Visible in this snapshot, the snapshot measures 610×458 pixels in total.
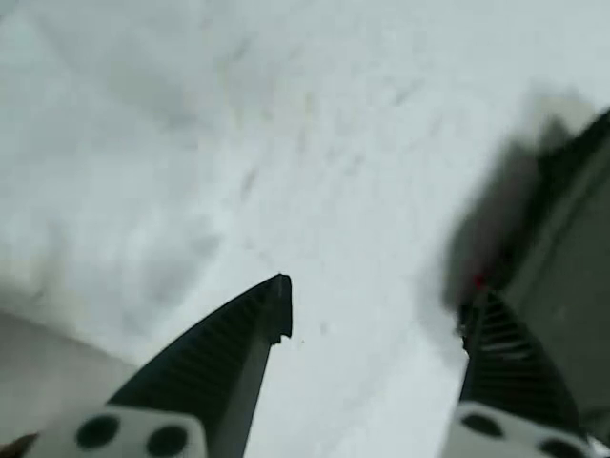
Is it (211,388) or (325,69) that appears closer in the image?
(211,388)

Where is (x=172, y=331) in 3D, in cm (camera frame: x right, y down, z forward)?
(-7.7, 5.5, 23.1)

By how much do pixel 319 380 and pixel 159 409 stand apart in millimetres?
180

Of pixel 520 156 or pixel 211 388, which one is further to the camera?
pixel 520 156

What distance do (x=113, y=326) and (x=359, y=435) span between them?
153mm

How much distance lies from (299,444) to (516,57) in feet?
0.878

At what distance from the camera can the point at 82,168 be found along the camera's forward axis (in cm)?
21.9

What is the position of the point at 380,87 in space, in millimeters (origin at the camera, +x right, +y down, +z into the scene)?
(38, -83, 251)

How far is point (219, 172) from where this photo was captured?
233 millimetres

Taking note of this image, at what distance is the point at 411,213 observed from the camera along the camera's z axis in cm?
25.7

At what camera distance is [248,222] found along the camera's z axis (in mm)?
237

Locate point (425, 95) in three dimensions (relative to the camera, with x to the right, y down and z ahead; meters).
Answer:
(0.066, -0.080, 0.257)

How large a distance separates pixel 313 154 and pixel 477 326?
15.7cm

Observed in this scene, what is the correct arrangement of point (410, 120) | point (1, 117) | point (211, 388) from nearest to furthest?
point (211, 388), point (1, 117), point (410, 120)

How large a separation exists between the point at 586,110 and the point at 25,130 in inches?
12.96

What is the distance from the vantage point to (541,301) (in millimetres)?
229

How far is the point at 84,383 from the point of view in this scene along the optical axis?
8.80 inches

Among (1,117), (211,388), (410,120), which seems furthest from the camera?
(410,120)

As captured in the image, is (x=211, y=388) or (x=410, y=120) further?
(x=410, y=120)

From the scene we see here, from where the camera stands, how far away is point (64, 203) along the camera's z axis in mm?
218

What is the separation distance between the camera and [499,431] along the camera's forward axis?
7.4 cm

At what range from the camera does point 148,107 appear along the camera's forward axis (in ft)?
0.737

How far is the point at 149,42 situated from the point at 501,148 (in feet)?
0.697
